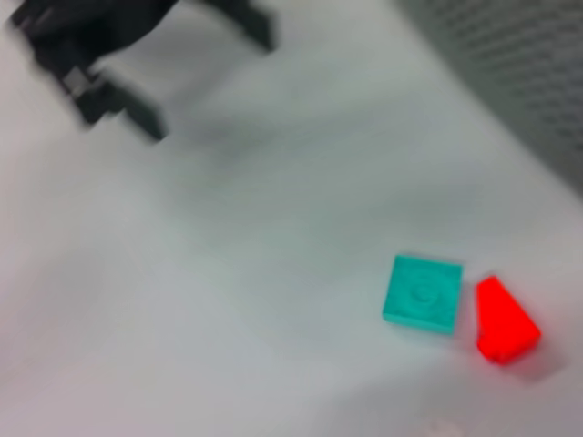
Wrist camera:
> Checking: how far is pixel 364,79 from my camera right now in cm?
34.7 centimeters
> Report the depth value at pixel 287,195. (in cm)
31.2 centimeters
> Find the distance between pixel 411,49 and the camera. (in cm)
35.2 centimeters
